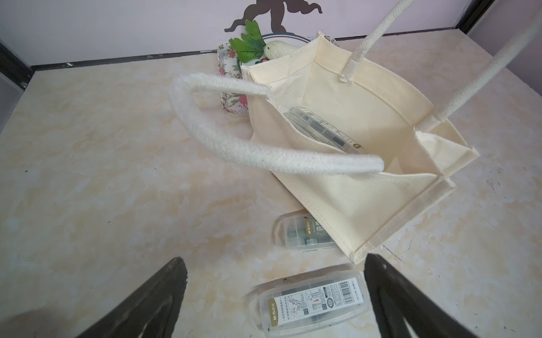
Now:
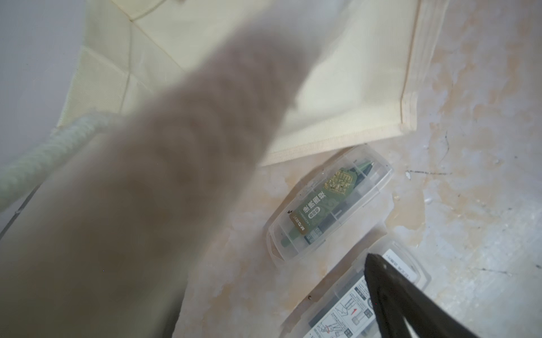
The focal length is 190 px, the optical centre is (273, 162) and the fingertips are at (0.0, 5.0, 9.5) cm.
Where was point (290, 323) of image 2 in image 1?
[263, 288]
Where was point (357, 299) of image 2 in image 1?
[322, 295]
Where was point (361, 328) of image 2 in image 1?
[315, 313]
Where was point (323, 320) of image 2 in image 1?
[294, 294]
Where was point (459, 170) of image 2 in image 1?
[409, 263]
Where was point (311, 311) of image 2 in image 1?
[285, 286]
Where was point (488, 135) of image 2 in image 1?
[431, 255]
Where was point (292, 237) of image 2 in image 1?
[299, 233]
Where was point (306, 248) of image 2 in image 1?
[301, 246]
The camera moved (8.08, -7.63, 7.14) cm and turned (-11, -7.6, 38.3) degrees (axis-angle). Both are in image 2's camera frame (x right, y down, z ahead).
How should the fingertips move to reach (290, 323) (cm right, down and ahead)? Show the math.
Same point in image 1: (263, 288)
Lens distortion: small
Without the rotation = (263, 288) rotated by (11, 7.6, -38.3) degrees = (350, 219)
Parallax in y = 219 - 323 = -104 px
Pixels from centre = 219 - 162 = 57 px
Depth = (focal length × move down - pixels from centre × move ahead) / parallax = (190 × (-7.63) - 57 × 7.14) / (-104) = (-1449.7 - 406.98) / (-104) = -1856.68 / (-104) = 17.9 cm
Right of the camera ≈ 1.7 cm
Down from the camera ≈ 14.3 cm
Offset = (right, down, depth) - fingertips = (1.7, 14.3, 17.9) - (0.0, 5.0, 9.5) = (1.7, 9.3, 8.4) cm
Between the fingers? no
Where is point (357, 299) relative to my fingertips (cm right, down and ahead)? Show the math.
Same point in image 1: (322, 295)
Lens distortion: small
Without the rotation = (322, 295) rotated by (11, 7.6, -38.3) degrees = (403, 192)
Parallax in y = 192 - 299 = -107 px
Pixels from centre = 192 - 162 = 30 px
Depth = (focal length × move down - pixels from centre × move ahead) / parallax = (190 × (-7.63) - 30 × 7.14) / (-107) = (-1449.7 - 214.2) / (-107) = -1663.9 / (-107) = 15.6 cm
Right of the camera ≈ 6.9 cm
Down from the camera ≈ 10.6 cm
Offset = (right, down, depth) - fingertips = (6.9, 10.6, 15.6) - (0.0, 5.0, 9.5) = (6.9, 5.6, 6.1) cm
Between the fingers? no
